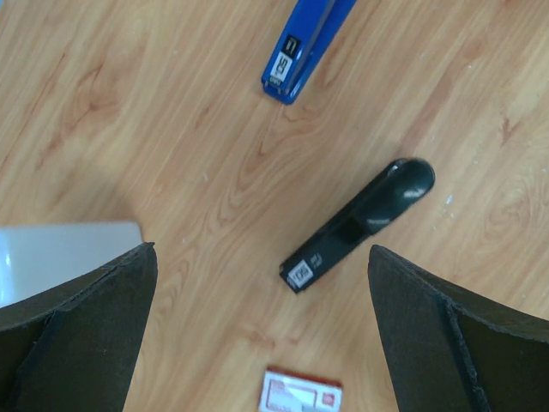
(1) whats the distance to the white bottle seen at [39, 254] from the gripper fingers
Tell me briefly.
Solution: About 6.3 inches from the white bottle seen at [39, 254].
